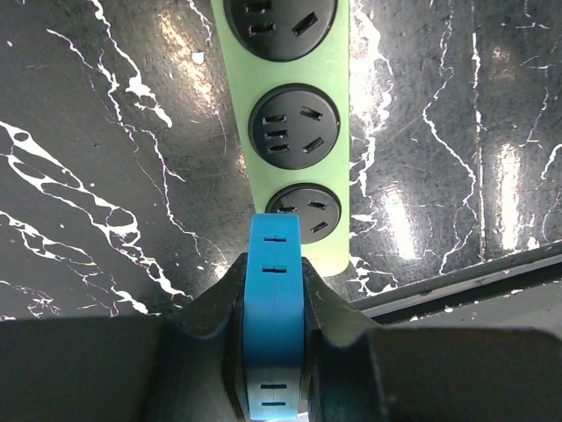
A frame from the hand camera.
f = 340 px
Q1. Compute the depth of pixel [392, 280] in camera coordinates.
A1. Looks like 24.7 cm.

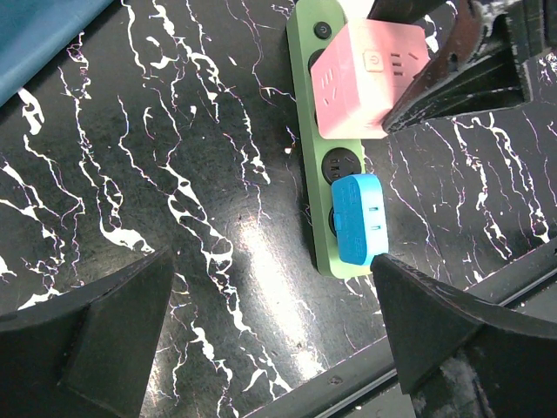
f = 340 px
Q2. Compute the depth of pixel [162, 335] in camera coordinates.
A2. Looks like 27.0 cm.

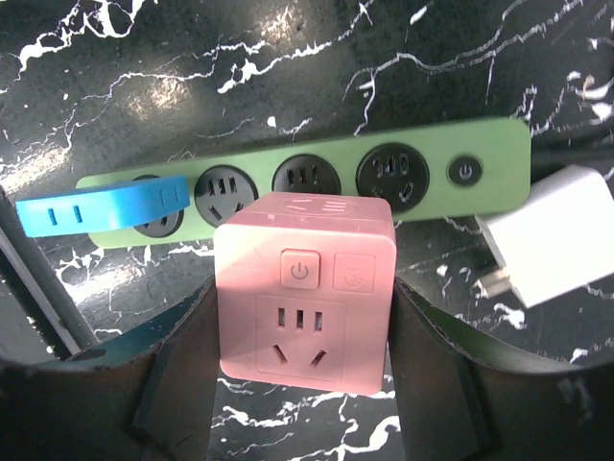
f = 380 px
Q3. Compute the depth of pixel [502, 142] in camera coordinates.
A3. Looks like 17.8 cm.

